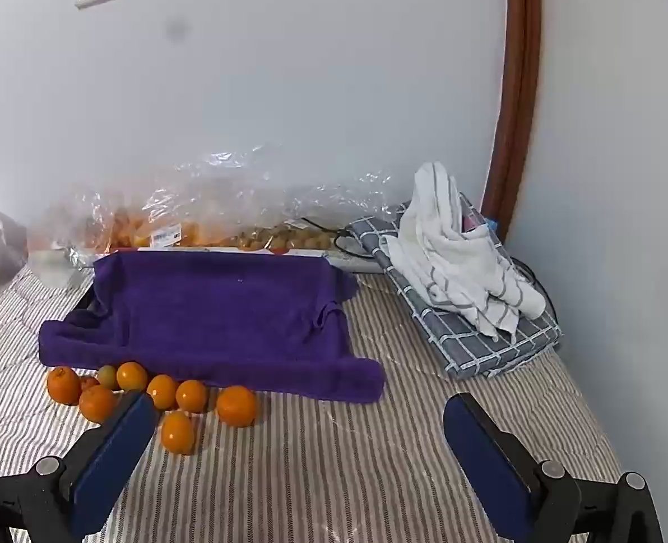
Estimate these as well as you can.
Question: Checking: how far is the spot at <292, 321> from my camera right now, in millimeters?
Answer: About 418mm.

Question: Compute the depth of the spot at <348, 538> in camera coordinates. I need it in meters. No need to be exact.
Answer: I'd estimate 0.21m.

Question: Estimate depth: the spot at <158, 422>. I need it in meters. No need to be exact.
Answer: 0.28m or so.

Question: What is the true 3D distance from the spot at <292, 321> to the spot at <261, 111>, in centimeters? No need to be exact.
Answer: That's roughly 38cm.

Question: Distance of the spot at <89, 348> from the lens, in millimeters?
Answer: Its depth is about 302mm.

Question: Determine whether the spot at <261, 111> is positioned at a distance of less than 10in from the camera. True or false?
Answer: false

